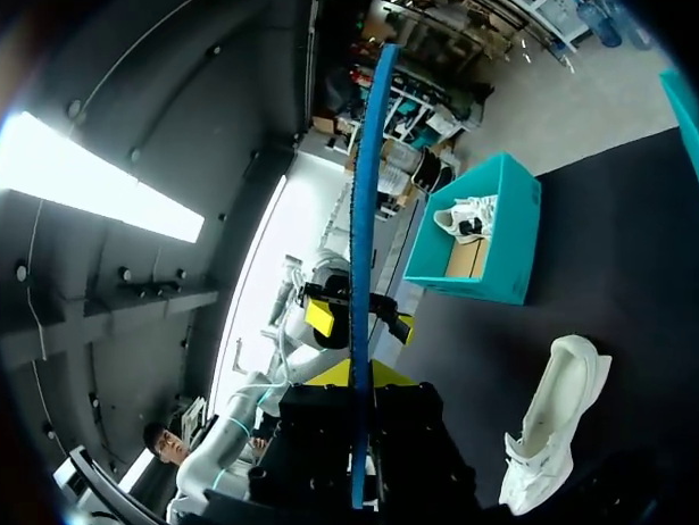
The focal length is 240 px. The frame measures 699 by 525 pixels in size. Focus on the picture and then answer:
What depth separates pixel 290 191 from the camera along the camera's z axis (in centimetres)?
469.9

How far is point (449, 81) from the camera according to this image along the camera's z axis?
2.327m

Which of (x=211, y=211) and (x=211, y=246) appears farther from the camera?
(x=211, y=246)

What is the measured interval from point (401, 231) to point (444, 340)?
923mm

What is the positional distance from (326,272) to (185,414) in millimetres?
4983

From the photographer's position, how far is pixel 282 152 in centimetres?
462.8

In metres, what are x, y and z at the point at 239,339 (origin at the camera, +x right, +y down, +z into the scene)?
(-1.022, 0.691, 1.950)

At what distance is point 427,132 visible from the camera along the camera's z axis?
3174 mm

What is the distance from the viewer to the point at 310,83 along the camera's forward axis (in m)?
3.331

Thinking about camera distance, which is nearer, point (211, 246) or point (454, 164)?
point (454, 164)

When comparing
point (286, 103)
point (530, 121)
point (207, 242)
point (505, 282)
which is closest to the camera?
point (505, 282)

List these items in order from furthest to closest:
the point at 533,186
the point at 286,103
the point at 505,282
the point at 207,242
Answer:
the point at 207,242
the point at 286,103
the point at 533,186
the point at 505,282

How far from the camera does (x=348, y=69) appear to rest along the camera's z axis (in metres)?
2.354

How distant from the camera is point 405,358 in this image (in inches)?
30.73

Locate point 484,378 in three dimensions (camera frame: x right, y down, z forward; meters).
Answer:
(0.285, 0.246, 0.403)

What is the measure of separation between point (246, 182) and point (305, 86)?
229.0 cm

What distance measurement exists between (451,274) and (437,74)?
10.359 feet

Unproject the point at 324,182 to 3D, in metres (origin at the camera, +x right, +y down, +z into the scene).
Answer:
(-0.529, -1.664, 4.753)

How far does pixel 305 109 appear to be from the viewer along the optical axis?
4.055 metres

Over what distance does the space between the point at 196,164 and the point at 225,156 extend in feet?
2.643

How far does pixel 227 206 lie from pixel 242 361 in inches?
137.06

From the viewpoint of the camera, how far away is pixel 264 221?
4564mm
